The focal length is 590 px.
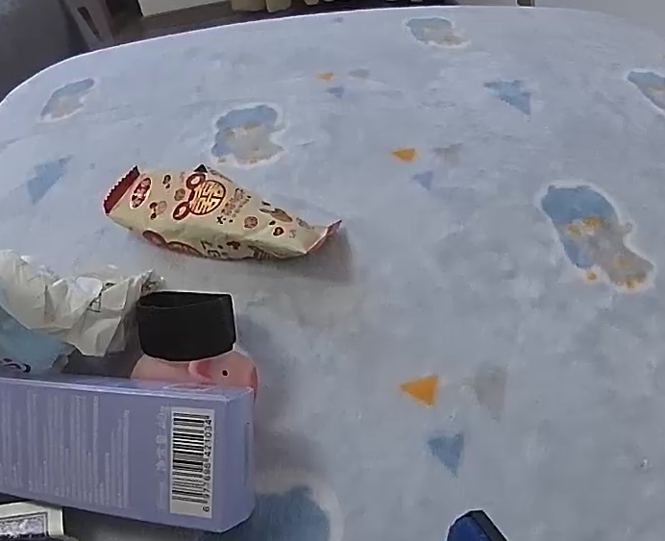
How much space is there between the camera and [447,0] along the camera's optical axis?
180.0cm

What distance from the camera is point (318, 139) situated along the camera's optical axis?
37.9cm

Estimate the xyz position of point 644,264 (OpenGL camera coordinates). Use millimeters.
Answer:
(163, 8, -276)

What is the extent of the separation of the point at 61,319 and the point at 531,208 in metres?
0.24

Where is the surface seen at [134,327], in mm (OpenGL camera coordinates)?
(-80, -22, -227)

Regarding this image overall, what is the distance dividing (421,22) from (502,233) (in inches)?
12.90

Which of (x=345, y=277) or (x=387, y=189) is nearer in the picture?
(x=345, y=277)

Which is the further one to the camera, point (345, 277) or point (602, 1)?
point (602, 1)

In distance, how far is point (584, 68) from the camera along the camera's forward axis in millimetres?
452

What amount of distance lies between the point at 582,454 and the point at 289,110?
0.30 meters

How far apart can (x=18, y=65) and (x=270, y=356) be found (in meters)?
0.92

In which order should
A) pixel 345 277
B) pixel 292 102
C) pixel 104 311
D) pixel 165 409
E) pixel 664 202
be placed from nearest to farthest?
pixel 165 409 → pixel 104 311 → pixel 345 277 → pixel 664 202 → pixel 292 102

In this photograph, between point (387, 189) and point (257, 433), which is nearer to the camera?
point (257, 433)

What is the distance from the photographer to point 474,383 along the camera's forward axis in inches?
9.08

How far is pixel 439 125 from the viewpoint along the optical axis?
15.08 inches

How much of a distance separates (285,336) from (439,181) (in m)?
0.14

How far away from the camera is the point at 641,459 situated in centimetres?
19.8

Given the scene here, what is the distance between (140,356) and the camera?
0.749 feet

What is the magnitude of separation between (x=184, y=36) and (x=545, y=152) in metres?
0.39

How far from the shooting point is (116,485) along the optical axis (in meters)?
0.17

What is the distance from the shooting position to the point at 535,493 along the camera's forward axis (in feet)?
0.63

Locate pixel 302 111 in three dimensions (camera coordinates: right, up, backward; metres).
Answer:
(-0.018, 0.113, -0.411)

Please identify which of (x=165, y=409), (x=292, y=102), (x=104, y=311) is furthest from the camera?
(x=292, y=102)
